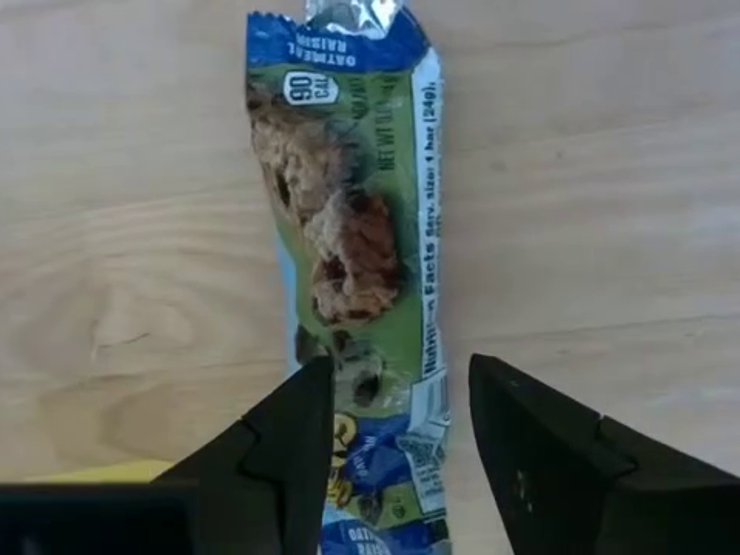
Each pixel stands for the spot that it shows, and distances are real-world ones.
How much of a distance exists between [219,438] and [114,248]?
0.101 m

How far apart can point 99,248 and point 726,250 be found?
172 millimetres

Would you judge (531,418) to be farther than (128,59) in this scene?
No

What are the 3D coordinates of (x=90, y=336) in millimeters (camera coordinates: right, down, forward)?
(-90, 19, 156)

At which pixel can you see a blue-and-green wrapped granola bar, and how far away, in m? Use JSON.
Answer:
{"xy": [350, 232], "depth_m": 0.102}

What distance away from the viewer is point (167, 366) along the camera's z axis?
156 millimetres

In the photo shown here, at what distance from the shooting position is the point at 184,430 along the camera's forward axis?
0.161 m

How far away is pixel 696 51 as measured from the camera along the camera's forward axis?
11.5 centimetres

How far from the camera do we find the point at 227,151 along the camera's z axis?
13.5 centimetres

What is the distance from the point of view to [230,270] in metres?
0.144

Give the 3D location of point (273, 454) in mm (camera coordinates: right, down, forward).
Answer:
(-13, 23, 64)

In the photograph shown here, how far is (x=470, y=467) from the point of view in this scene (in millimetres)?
152

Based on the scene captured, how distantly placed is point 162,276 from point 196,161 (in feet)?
0.120

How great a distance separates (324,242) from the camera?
0.103 metres

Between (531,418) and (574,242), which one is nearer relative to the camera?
(531,418)

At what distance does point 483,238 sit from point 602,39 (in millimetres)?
53

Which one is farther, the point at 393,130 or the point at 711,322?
the point at 711,322

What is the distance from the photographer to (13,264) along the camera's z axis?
6.01 inches
